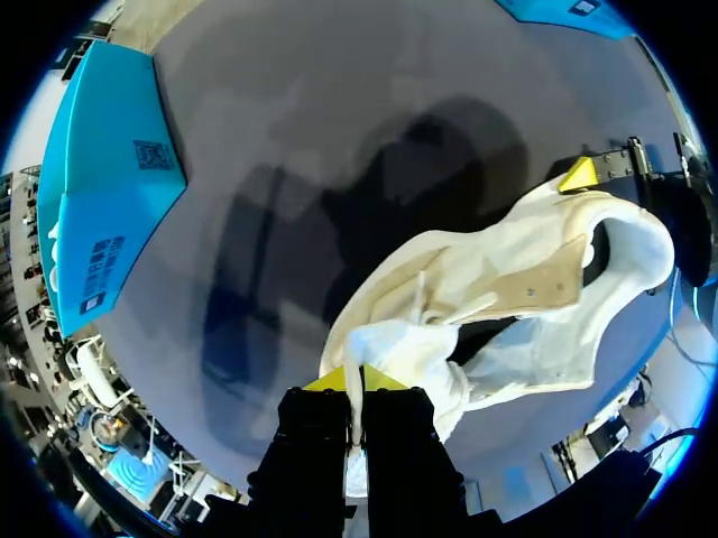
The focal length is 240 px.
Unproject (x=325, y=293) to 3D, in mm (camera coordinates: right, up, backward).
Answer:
(-26, -16, -200)

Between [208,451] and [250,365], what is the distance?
413 millimetres

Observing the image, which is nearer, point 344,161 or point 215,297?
point 344,161

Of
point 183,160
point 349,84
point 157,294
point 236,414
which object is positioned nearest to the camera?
point 349,84

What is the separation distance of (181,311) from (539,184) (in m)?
0.402

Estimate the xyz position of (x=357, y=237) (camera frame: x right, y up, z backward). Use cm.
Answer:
(0.0, 2.9, -18.3)

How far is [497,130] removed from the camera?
0.467 feet

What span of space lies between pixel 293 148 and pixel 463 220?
0.147m

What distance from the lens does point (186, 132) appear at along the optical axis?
0.553 ft

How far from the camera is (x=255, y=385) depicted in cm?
24.7

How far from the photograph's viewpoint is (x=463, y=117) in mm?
144

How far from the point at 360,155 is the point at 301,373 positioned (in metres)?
0.215

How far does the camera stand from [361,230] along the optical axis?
181mm

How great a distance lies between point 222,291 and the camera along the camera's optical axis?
213 mm

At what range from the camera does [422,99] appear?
0.473 ft

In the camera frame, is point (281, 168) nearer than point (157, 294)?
Yes

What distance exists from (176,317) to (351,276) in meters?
0.237

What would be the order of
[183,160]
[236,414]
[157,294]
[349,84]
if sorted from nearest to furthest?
1. [349,84]
2. [183,160]
3. [157,294]
4. [236,414]

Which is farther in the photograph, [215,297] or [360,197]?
[215,297]

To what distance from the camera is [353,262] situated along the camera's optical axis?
18.9 cm

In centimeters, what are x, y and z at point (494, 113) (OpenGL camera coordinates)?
(11.3, 13.3, -13.8)

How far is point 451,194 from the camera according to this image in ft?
0.540

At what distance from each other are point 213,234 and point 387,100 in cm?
19.6
